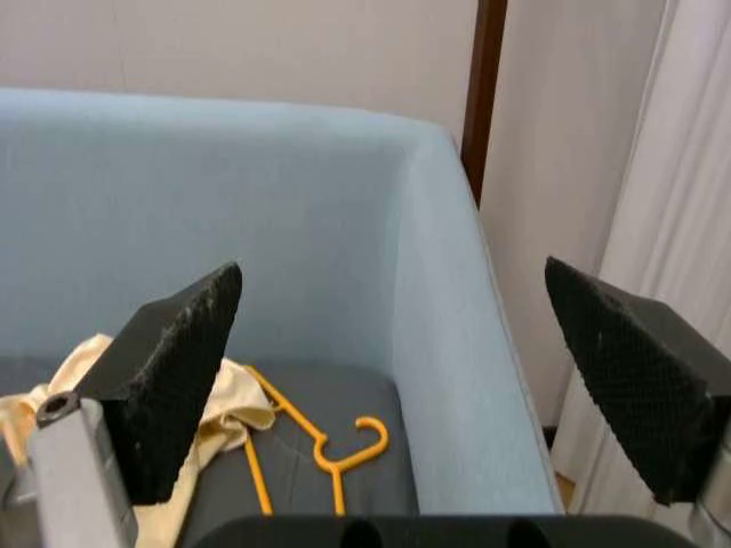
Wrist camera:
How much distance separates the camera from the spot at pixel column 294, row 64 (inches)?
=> 30.5 in
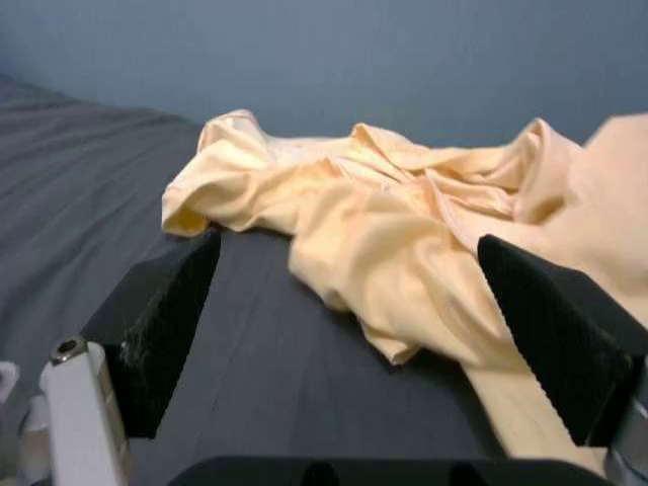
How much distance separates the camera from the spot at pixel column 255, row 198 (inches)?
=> 16.1 in
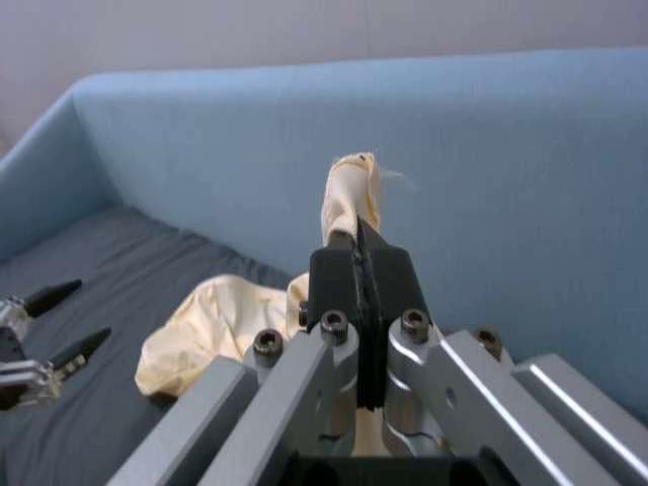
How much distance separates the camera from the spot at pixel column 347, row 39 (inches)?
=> 28.8 in
